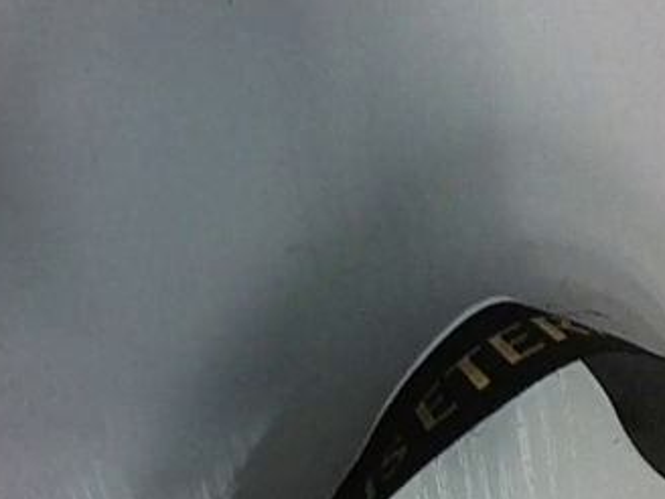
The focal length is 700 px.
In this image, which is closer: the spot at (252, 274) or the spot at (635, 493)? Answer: the spot at (252, 274)
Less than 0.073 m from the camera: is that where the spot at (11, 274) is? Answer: nope
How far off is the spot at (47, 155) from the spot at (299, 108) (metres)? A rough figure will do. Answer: The distance is about 0.04 m.
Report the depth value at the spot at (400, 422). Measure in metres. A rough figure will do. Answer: I'd estimate 0.12 m.
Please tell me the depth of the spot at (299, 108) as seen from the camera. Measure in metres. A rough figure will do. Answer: Roughly 0.12 m from the viewpoint.
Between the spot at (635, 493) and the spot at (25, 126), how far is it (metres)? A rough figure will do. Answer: approx 0.15 m
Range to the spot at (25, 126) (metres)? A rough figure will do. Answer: The depth is 0.11 m.
